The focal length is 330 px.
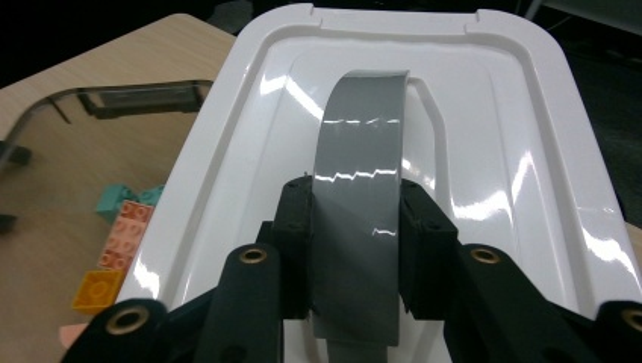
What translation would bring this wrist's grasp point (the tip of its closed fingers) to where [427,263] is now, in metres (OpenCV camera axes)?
(0.015, 0.012, -0.041)

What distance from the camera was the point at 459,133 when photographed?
0.518 feet

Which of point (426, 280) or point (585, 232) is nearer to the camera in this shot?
point (426, 280)

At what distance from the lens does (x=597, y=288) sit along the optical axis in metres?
0.089

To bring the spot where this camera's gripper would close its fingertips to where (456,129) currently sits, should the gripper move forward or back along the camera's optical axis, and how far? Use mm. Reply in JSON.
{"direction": "forward", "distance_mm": 48}

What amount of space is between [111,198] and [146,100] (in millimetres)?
103

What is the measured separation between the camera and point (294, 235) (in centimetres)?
6.9

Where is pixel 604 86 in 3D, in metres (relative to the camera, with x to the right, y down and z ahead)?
(1.374, -0.456, 1.578)

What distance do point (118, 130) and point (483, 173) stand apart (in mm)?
301

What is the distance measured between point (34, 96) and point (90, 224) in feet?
1.006

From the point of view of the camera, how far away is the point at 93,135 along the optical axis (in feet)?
0.953

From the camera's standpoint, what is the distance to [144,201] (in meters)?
0.326

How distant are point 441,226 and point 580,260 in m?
0.056

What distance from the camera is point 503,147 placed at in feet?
0.488

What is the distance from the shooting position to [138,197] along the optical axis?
336 mm

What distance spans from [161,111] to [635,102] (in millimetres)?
2038

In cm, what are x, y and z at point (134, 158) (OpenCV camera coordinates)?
(-18.4, -2.3, 32.4)

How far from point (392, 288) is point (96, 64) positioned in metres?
0.603

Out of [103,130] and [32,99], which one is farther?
[32,99]

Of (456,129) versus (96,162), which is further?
(96,162)

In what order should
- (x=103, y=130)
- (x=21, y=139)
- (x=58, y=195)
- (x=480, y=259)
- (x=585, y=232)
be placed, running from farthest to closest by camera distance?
(x=103, y=130)
(x=58, y=195)
(x=21, y=139)
(x=585, y=232)
(x=480, y=259)

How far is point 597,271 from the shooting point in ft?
0.299

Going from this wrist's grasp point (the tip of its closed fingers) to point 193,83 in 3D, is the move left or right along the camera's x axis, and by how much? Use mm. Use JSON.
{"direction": "left", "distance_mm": 118}

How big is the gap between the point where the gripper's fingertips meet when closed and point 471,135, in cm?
8.2

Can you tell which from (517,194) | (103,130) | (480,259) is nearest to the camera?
(480,259)

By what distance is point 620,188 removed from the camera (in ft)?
3.951

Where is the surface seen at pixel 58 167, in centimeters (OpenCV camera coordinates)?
(-21.2, -1.1, 26.4)
